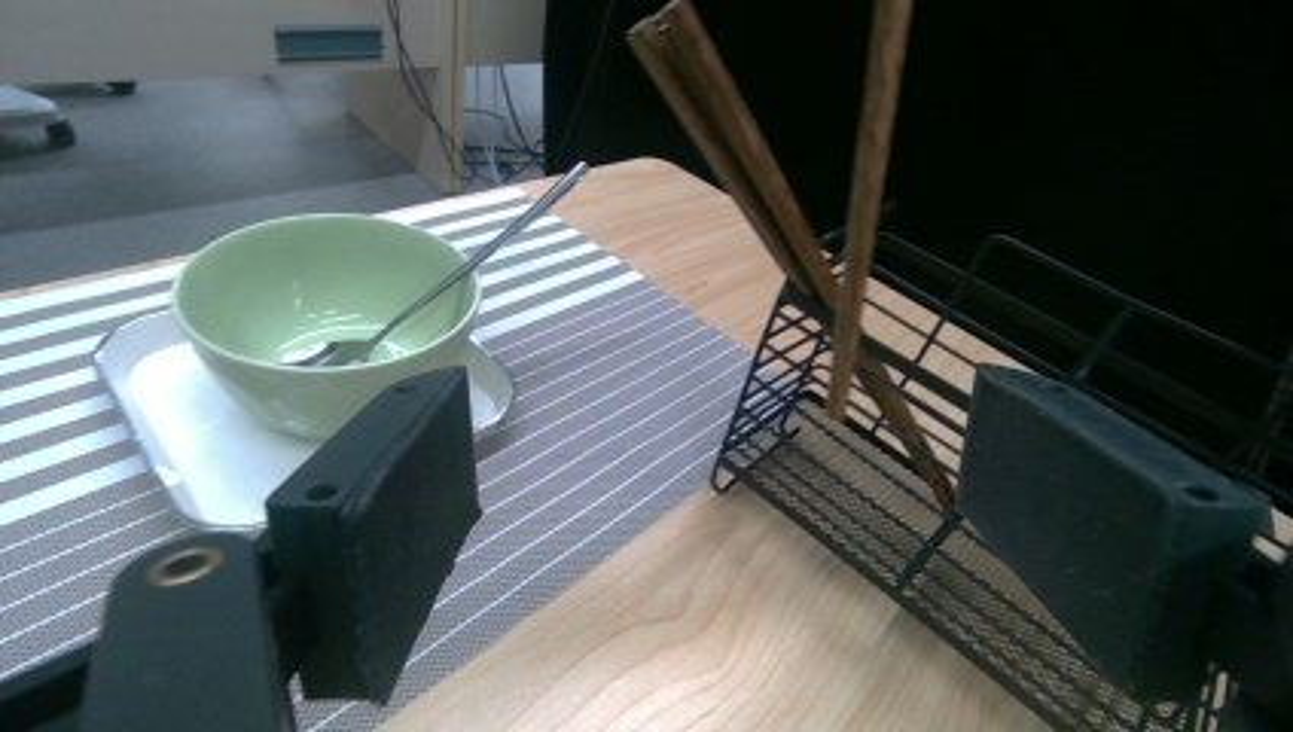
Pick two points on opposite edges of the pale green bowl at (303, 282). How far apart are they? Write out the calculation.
Actual span ≈ 12.0 cm
Edges: (211, 371), (444, 243)
Span in the image = sqrt((444 - 211)^2 + (371 - 243)^2) = 266 px
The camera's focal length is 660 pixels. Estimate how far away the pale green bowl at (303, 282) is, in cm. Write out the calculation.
Distance = focal length * actual span / span in the image = 660 * 12.0 / 266 = 29.8 cm
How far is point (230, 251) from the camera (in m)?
0.296
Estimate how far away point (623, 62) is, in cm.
136.6
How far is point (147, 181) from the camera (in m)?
1.450
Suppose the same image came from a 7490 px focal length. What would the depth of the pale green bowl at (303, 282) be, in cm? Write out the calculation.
Distance = focal length * actual span / span in the image = 7490 * 12.0 / 266 = 337.9 cm
